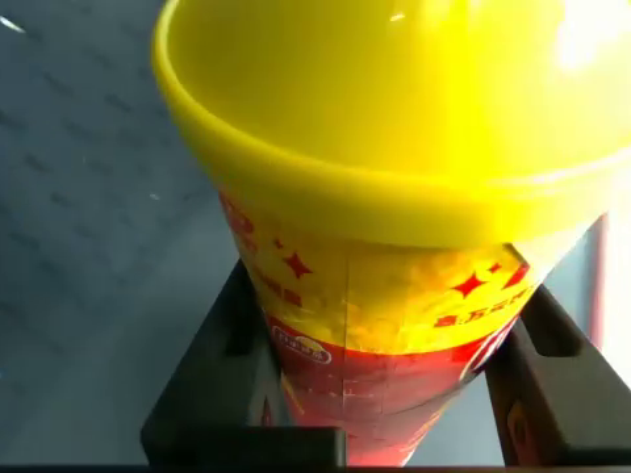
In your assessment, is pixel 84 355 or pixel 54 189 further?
pixel 84 355

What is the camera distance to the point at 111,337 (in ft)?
0.855

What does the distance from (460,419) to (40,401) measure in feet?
0.761

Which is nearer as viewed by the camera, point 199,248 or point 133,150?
point 133,150

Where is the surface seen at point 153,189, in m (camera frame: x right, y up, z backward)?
(-0.102, 0.029, -0.276)

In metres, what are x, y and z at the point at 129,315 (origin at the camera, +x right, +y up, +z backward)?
(-0.113, -0.049, -0.268)

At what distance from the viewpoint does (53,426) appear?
9.24 inches

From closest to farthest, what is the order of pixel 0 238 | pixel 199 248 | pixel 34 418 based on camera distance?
pixel 0 238 < pixel 34 418 < pixel 199 248

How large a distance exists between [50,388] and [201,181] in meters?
0.160

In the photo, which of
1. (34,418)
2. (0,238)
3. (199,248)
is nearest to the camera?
(0,238)

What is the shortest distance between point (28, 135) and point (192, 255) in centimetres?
12.5

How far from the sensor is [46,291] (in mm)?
226

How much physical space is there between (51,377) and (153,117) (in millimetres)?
158

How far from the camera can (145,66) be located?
9.36 inches

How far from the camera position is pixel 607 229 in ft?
1.014

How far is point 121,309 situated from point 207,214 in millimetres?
87

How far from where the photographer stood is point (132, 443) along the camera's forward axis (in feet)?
0.752

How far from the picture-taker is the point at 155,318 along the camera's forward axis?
0.874ft

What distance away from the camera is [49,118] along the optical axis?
0.195 m

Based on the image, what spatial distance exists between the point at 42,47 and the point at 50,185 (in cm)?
6.0

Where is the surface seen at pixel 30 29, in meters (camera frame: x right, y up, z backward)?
(-0.111, 0.081, -0.175)

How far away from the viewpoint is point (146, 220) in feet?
0.914

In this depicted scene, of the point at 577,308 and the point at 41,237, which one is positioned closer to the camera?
the point at 41,237
